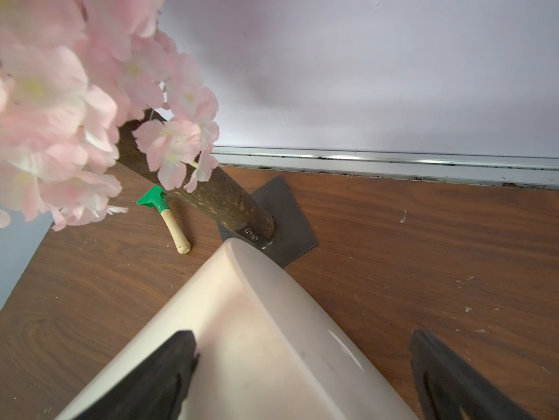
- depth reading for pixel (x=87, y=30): 92 mm.
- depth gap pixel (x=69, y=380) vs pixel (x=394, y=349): 147 mm.
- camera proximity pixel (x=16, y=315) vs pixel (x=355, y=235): Pixel (x=355, y=235).
